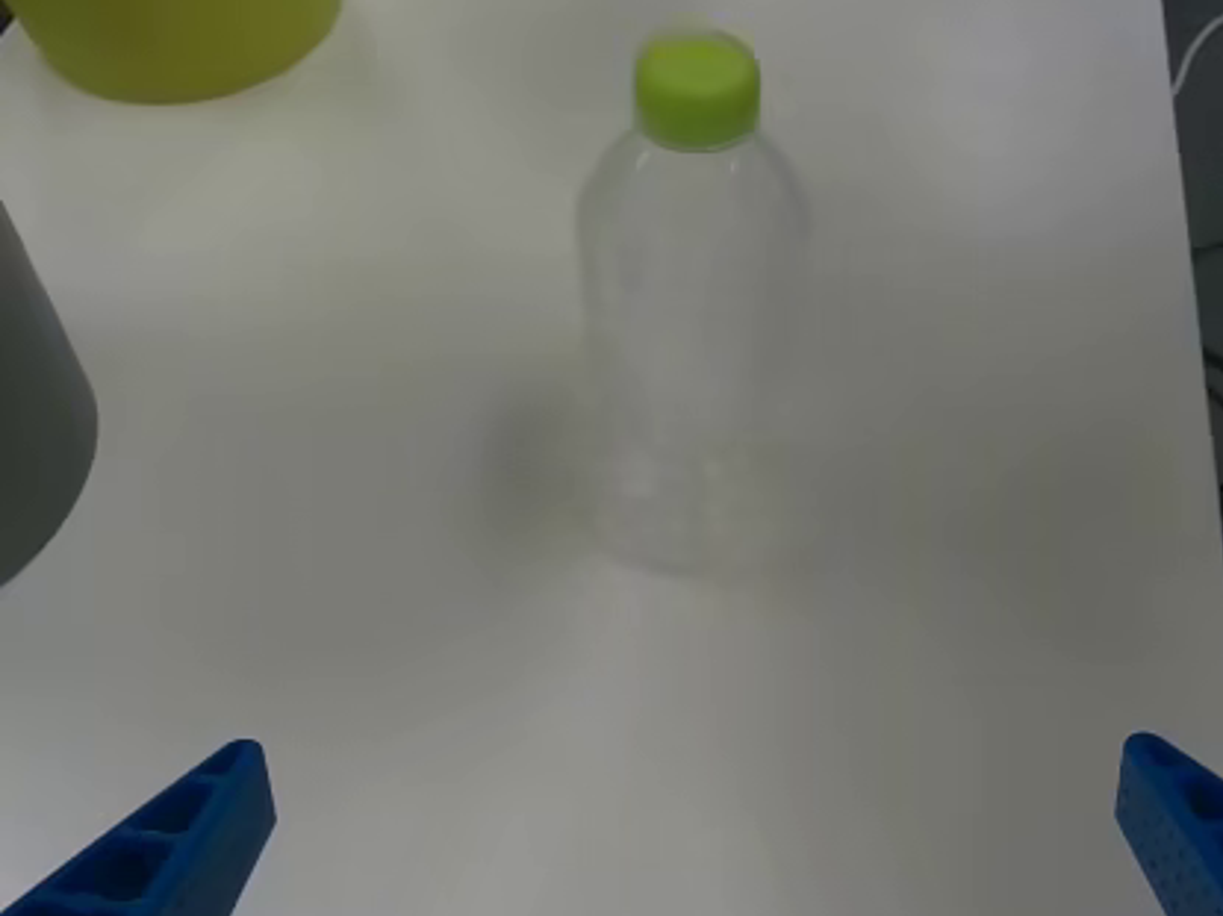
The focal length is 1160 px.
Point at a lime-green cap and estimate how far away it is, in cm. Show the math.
Pixel: (691, 92)
Endpoints: (638, 92), (758, 92)
Size in the image = 758 − 638 = 120 px
Real size ≈ 2.9 cm
Distance = focal length × real size / size in the image = 1160 × 2.9 / 120 = 28.0 cm
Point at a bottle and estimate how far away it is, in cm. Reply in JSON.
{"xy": [691, 254], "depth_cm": 30.0}
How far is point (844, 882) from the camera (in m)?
0.371
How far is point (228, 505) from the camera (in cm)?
44.2
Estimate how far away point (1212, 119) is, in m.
1.707
